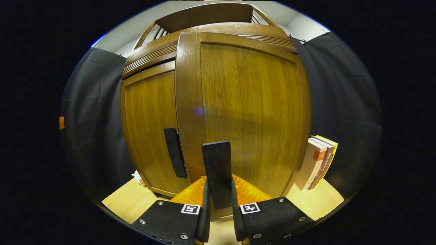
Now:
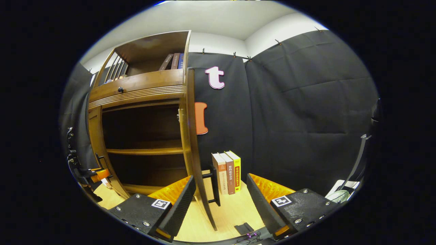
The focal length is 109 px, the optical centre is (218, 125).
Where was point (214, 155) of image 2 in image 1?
[307, 141]
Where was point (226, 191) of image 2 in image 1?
[308, 185]
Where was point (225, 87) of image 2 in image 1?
hidden
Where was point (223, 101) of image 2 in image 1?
hidden
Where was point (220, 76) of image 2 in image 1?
hidden
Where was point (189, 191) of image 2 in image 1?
on the gripper
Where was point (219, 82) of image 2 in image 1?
hidden
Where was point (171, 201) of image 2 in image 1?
on the gripper
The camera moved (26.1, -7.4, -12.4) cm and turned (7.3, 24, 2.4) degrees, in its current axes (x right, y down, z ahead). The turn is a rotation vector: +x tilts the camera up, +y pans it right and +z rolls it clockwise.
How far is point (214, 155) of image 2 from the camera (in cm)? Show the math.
In image 1: (307, 141)
Lens distortion: too large to triangulate
Depth by eye ≈ 63.7 cm
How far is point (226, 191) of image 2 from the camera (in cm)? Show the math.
In image 1: (308, 185)
Lens distortion: too large to triangulate
Depth by eye ≈ 54.3 cm
